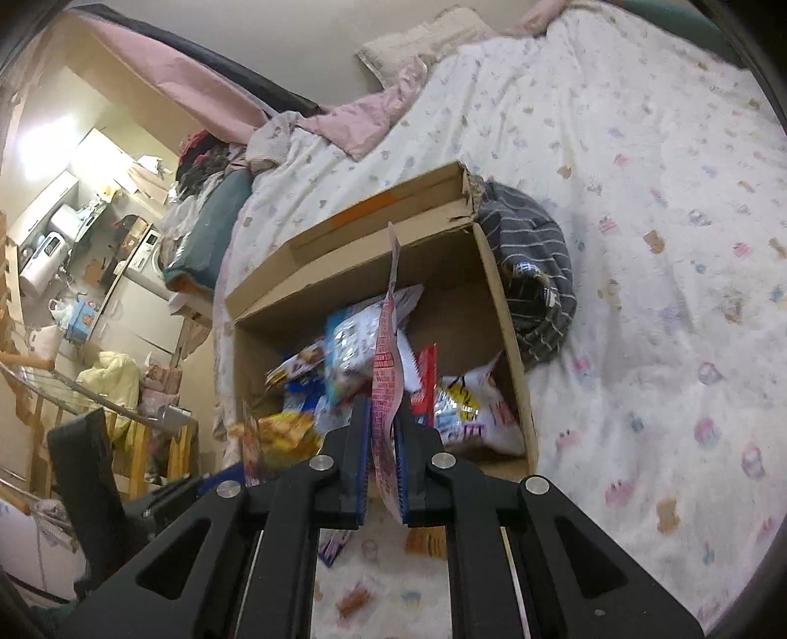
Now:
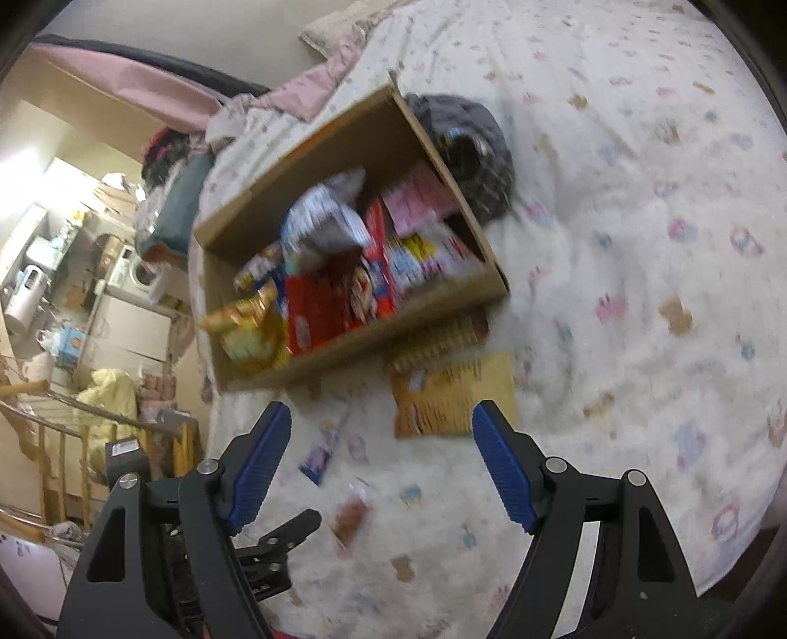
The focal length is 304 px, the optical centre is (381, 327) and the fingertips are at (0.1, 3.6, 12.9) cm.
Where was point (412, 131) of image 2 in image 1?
[481, 262]
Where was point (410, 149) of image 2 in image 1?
[474, 268]
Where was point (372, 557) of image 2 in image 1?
[366, 632]
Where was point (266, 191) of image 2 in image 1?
[312, 288]
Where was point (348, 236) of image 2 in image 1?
[399, 380]
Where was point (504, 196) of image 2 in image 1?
[557, 346]
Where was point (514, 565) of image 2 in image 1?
out of view
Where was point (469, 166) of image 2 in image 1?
[527, 295]
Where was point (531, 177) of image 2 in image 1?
[588, 325]
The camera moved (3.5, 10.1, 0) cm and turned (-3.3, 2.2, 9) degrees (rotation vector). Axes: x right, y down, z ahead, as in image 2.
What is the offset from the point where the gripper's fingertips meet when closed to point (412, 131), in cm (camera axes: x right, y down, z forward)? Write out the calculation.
In image 1: (481, 262)
Lens distortion: too large to triangulate
Depth ≈ 24.7 cm
Right of the camera ≈ 3.1 cm
Down from the camera ≈ -18.9 cm
From the fingertips = (right, down, depth) - fingertips = (3.1, -18.9, 24.7) - (0.1, 3.6, 12.9) = (3.0, -22.5, 11.8) cm
Would closing now pinch that exact spot? no
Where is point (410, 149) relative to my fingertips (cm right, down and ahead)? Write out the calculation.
In image 1: (474, 268)
Lens distortion: too large to triangulate
Depth ≈ 27.2 cm
Right of the camera ≈ 3.1 cm
Down from the camera ≈ -18.3 cm
From the fingertips = (right, down, depth) - fingertips = (3.1, -18.3, 27.2) - (0.1, 3.6, 12.9) = (3.0, -21.9, 14.3) cm
Would closing now pinch that exact spot? no
